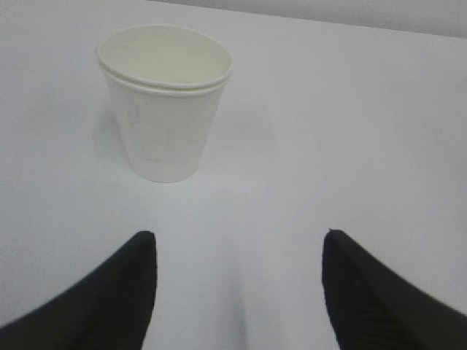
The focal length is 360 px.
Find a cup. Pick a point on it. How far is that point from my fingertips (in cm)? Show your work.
Where the fingertips would meet: pixel (240, 257), depth ≈ 12.0 cm
Cup: pixel (168, 72), depth ≈ 24.9 cm
Forward = object depth - fingertip depth = 24.9 - 12.0 = 12.9 cm
Right of the fingertips ≈ -4.8 cm
Down from the fingertips ≈ -9.4 cm
Distance = √(forward² + right² + down²) = √(12.9² + (-4.8)² + (-9.4)²) = 16.7 cm
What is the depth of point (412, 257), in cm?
24.4
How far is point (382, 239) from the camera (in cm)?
25.0
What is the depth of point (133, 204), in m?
0.238
